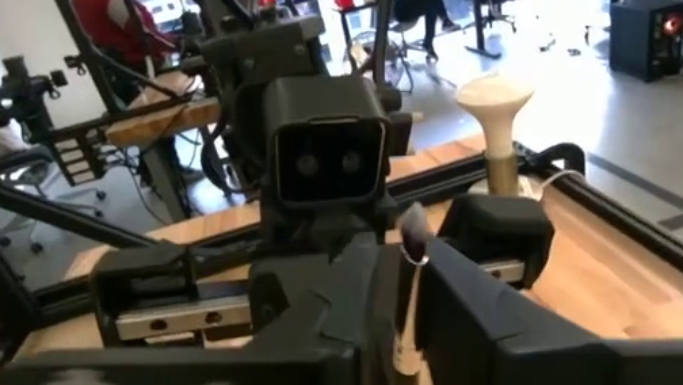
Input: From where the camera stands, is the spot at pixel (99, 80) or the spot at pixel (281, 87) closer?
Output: The spot at pixel (281, 87)
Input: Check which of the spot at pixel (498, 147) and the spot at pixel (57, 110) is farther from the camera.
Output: The spot at pixel (57, 110)
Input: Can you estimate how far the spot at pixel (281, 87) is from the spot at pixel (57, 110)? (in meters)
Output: 1.90 m
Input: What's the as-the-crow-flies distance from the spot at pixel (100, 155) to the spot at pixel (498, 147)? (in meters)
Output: 1.53 m
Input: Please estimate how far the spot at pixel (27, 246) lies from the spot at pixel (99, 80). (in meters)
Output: 1.78 m
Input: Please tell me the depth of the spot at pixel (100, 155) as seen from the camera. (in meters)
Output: 1.63 m
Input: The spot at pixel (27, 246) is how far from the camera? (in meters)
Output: 2.80 m
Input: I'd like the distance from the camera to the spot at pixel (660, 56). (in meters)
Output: 2.82 m
